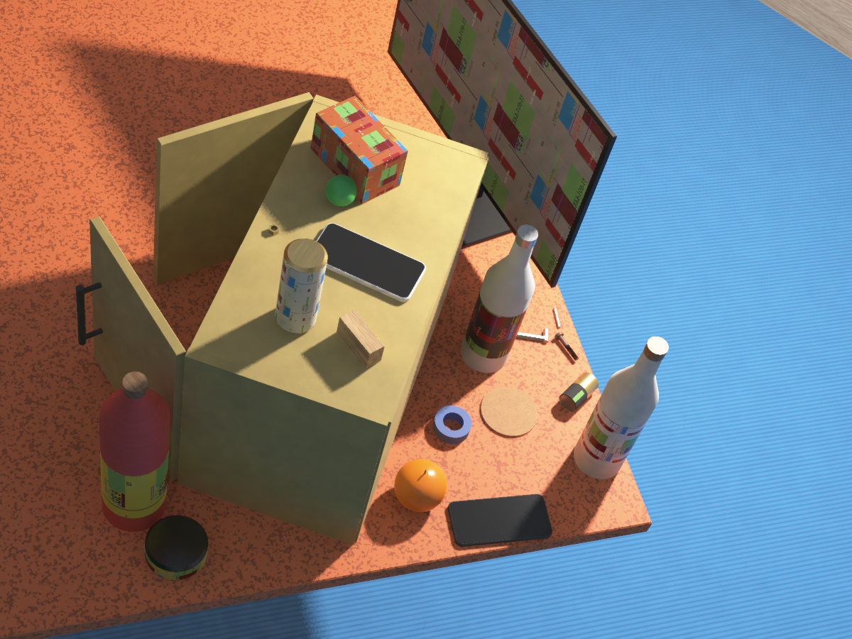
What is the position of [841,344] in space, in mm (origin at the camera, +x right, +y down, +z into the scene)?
(991, 60, 3276)

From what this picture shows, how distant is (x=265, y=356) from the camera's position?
5.636 feet

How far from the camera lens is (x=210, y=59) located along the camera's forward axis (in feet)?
8.071

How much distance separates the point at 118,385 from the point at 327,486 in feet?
1.213

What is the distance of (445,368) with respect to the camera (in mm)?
2152

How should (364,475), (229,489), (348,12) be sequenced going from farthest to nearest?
(348,12), (229,489), (364,475)

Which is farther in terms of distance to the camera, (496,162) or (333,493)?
(496,162)

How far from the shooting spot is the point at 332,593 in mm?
2674

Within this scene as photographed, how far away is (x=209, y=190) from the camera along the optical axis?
6.667 feet

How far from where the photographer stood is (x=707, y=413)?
308.7 cm

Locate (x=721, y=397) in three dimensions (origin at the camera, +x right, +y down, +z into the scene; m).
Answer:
(0.670, 0.177, 3.121)

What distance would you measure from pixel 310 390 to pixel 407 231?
0.981ft

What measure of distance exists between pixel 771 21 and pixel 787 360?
47.64 inches

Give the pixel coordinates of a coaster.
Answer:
(508,412)

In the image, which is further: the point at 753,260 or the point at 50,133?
the point at 753,260

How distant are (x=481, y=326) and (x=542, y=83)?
372mm

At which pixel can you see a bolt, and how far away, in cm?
(566,345), 220.6 cm

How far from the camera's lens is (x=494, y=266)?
2020 mm

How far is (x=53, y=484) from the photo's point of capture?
1.919 metres
